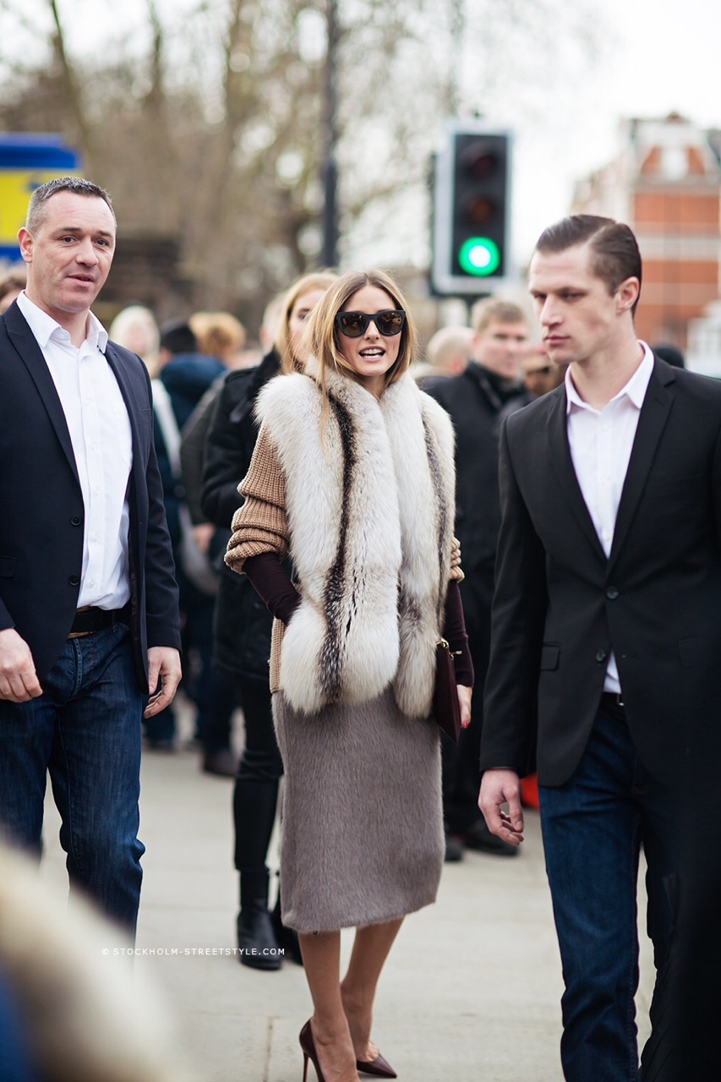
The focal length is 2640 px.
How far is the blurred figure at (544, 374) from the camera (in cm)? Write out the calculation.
Endpoints: (539, 342), (539, 397)
Physical size: about 26.2 cm
Apparent size = 397 - 342 = 55 px
Depth = focal length * physical size / apparent size = 2640 * 26.2 / 55 = 1257.6 cm
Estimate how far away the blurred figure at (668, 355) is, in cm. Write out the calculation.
Endpoints: (652, 347), (685, 367)
Physical size: about 16.9 cm
Apparent size = sqrt((685 - 652)^2 + (367 - 347)^2) = 39 px
Depth = focal length * physical size / apparent size = 2640 * 16.9 / 39 = 1144.0 cm
